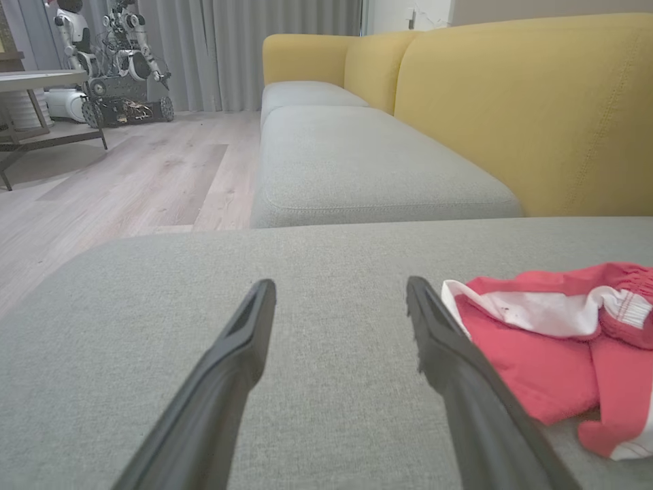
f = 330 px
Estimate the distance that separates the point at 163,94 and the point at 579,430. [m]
3.55 meters
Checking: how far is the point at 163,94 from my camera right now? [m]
3.01 meters
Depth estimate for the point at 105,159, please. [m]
1.98 meters
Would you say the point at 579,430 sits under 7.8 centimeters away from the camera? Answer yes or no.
No
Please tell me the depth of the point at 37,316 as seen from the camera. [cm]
31 centimeters
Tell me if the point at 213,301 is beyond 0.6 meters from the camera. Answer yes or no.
No
